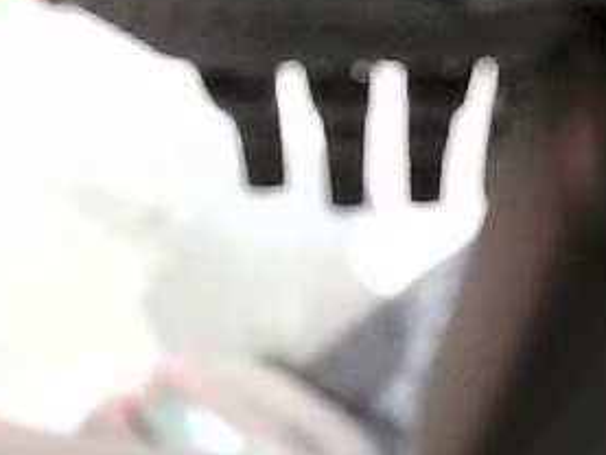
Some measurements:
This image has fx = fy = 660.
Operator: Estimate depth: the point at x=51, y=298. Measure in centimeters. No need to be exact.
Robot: 54 cm
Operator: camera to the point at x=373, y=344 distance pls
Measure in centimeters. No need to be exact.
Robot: 50 cm
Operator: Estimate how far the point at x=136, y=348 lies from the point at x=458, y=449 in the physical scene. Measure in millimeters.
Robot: 471 mm
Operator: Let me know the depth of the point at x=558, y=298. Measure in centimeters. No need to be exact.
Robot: 6 cm
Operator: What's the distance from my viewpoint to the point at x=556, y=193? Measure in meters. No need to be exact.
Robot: 0.06 m
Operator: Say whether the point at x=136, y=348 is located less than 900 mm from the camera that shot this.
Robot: Yes
